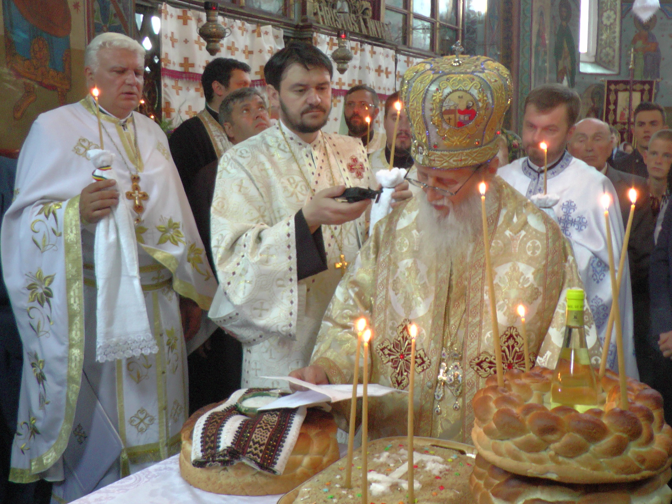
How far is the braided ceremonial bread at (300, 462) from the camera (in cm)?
162.8
